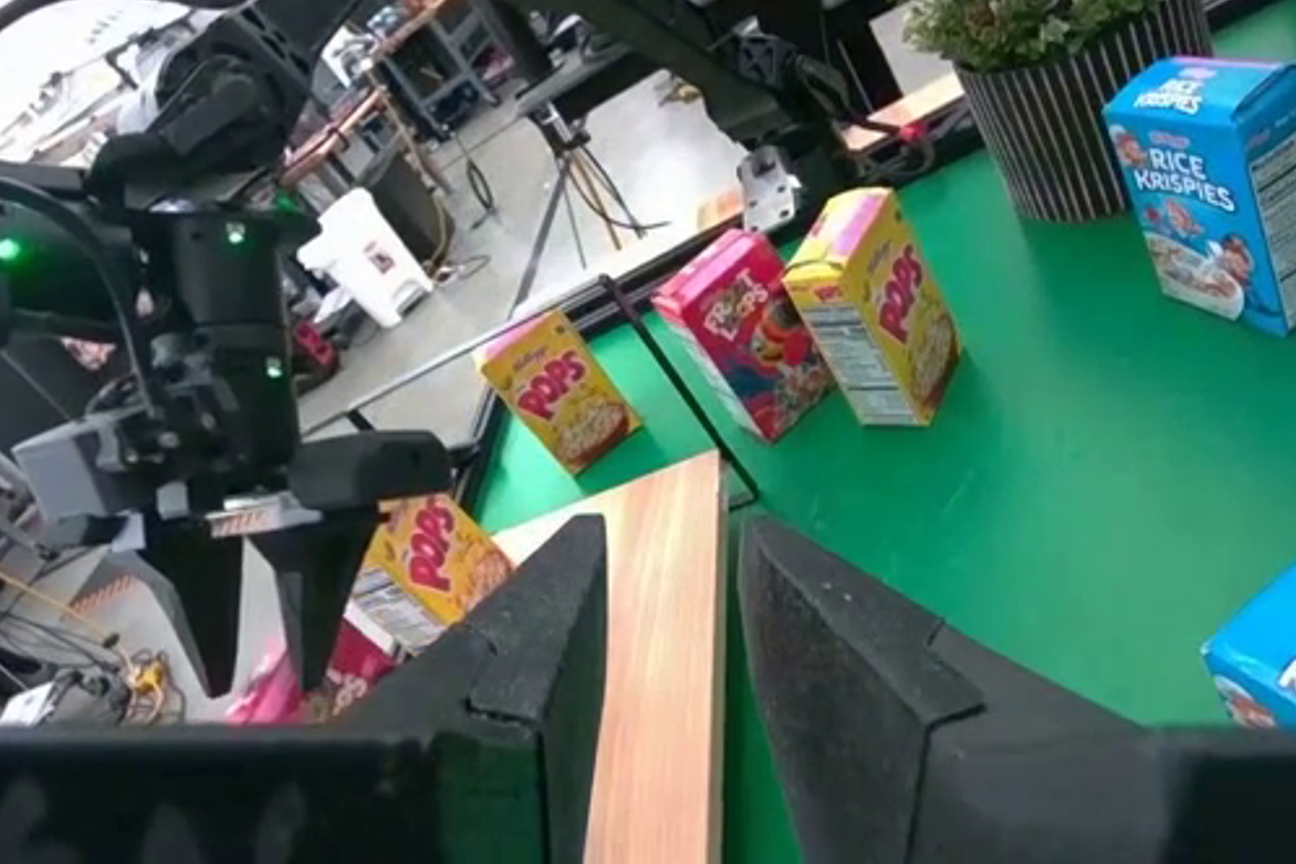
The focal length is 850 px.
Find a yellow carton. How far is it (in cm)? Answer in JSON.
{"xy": [860, 279], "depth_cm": 44.8}
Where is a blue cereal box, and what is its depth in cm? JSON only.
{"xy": [1219, 123], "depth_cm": 34.8}
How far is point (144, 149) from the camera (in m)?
0.33
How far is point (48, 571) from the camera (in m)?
4.31
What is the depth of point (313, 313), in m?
4.51
